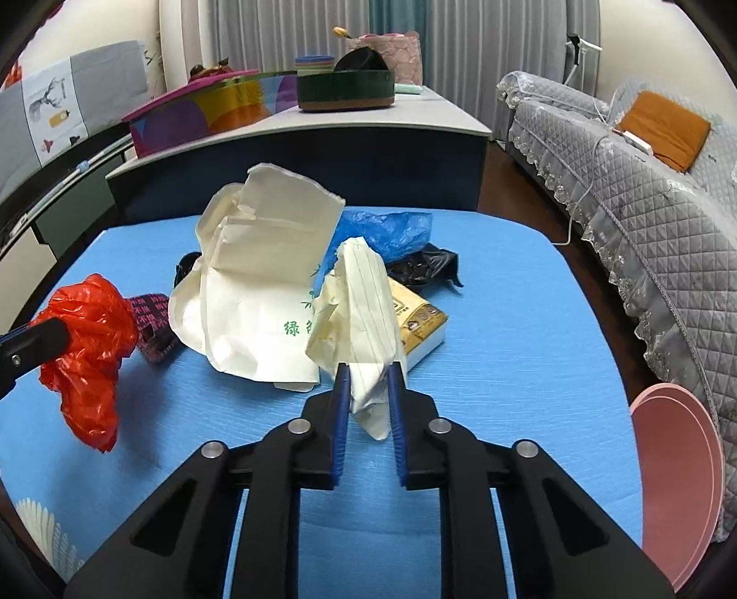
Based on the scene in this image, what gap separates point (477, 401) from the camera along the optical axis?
15.3 centimetres

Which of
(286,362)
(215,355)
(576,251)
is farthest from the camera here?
(576,251)

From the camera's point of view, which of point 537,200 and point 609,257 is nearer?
point 609,257

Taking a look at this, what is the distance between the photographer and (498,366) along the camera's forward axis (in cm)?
16.8

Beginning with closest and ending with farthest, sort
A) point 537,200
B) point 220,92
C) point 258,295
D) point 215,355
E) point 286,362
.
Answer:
point 215,355
point 286,362
point 258,295
point 220,92
point 537,200

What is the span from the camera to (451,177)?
0.284m

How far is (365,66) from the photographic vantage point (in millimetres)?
508

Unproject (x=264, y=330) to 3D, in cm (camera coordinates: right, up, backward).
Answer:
(-6.4, -1.9, -16.9)

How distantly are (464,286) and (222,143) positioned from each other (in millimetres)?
311

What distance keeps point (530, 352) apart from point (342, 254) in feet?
0.466

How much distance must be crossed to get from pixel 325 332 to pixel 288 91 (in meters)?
0.463

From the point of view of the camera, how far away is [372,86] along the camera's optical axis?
29.8 centimetres

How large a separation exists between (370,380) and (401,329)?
0.048m

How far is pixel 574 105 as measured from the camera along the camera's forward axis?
101.3 cm

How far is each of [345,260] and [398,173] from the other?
195mm

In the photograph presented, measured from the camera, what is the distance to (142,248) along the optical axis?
0.290 m

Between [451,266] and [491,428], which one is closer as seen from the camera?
[491,428]

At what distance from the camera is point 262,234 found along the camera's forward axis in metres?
0.164

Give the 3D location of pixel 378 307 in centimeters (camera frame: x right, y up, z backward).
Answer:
(0.5, -0.4, -13.5)

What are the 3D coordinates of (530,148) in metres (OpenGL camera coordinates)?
(0.762, 0.713, -1.052)

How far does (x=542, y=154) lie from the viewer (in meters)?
0.946

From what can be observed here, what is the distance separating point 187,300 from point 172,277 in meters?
0.137

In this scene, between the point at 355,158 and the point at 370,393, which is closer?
the point at 370,393
